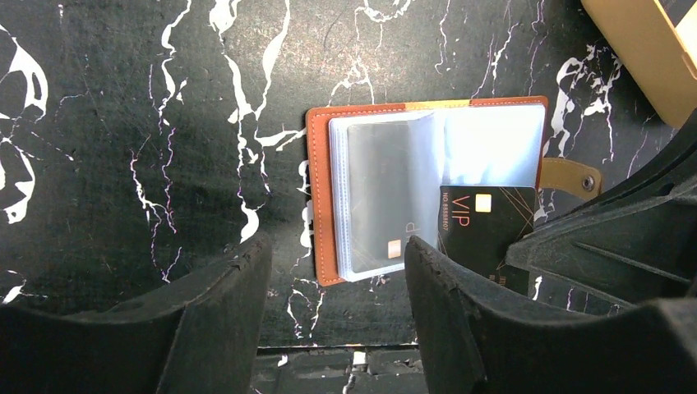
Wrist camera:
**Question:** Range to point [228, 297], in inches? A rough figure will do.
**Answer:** 4 in.

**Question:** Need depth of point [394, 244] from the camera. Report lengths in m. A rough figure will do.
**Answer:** 0.21 m.

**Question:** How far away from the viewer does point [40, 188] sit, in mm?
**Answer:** 163 mm.

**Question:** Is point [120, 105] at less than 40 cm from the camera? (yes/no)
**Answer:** Yes.

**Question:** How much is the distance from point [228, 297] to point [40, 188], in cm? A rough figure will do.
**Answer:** 13 cm.

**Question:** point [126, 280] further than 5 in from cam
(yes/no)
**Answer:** Yes.

